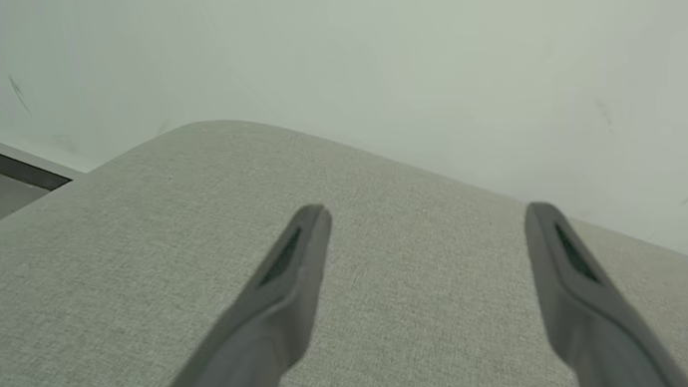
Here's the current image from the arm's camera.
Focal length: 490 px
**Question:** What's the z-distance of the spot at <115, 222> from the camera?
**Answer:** Approximately 33.9 centimeters

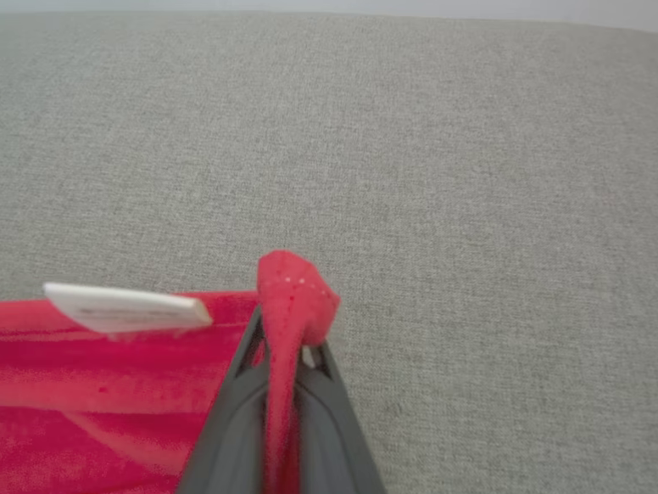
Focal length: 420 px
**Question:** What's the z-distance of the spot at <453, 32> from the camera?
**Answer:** Approximately 31.0 centimeters

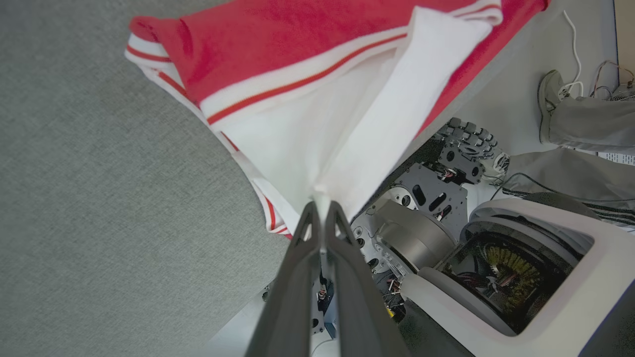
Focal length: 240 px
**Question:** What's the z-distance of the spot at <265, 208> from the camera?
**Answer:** Approximately 18.7 centimeters

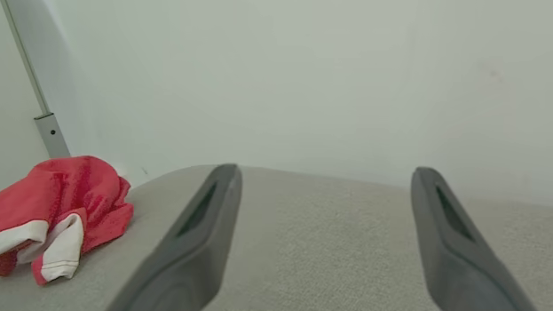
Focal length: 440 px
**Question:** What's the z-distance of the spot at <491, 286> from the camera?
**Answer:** Approximately 7.1 centimeters

